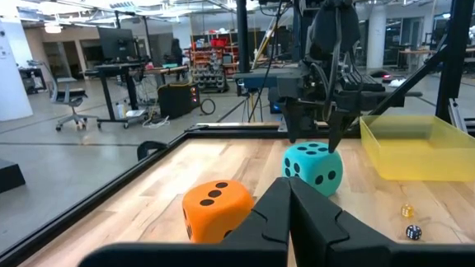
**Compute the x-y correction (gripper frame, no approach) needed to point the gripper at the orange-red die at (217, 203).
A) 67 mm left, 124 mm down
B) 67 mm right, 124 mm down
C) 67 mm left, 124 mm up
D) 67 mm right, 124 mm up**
A) 67 mm left, 124 mm down

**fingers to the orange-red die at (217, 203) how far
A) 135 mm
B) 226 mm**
B) 226 mm

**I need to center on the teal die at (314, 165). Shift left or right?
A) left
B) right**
B) right

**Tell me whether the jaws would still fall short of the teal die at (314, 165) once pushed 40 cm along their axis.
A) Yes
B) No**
B) No

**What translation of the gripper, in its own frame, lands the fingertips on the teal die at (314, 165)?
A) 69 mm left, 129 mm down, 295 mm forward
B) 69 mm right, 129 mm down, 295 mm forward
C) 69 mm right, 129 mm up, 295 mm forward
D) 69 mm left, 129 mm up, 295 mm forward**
B) 69 mm right, 129 mm down, 295 mm forward

